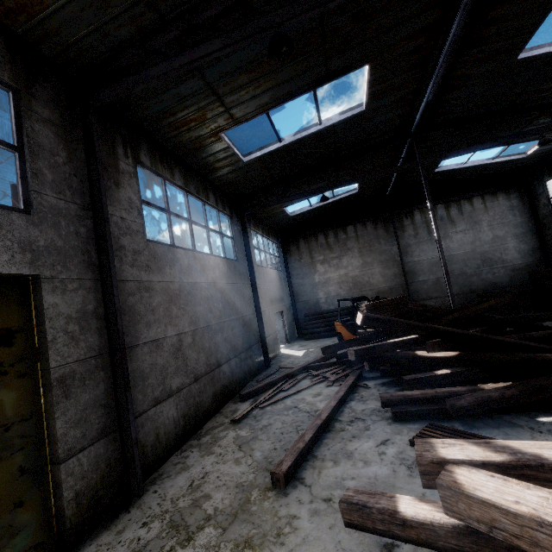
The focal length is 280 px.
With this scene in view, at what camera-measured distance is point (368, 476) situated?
4258mm

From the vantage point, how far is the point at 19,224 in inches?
156

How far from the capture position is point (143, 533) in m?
3.92

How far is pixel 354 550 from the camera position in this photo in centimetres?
311

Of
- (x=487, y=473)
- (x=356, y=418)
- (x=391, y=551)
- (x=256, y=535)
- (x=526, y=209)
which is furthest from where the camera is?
(x=526, y=209)

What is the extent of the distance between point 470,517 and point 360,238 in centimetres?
1895

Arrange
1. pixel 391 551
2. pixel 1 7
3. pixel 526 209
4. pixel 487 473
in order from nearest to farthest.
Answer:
pixel 487 473 < pixel 391 551 < pixel 1 7 < pixel 526 209

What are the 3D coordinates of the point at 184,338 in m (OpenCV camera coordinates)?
(-2.38, 1.62, 7.16)

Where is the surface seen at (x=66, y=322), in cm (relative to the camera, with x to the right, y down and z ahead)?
(-329, 73, 435)

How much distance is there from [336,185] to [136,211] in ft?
27.8

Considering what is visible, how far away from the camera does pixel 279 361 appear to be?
1317cm

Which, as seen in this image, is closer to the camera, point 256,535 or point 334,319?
point 256,535

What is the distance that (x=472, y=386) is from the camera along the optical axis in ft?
18.8

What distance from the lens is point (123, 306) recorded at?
548 cm

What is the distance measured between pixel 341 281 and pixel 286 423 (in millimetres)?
14203

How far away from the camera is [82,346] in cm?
452

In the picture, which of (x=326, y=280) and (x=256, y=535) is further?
(x=326, y=280)

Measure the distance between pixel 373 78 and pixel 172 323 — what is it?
8615mm

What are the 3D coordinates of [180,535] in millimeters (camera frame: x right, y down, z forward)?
(-1300, 3536, 3766)

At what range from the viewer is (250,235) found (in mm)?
14141

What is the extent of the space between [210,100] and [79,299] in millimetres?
5569

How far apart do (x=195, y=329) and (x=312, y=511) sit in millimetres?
5130

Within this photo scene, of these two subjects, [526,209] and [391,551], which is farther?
[526,209]
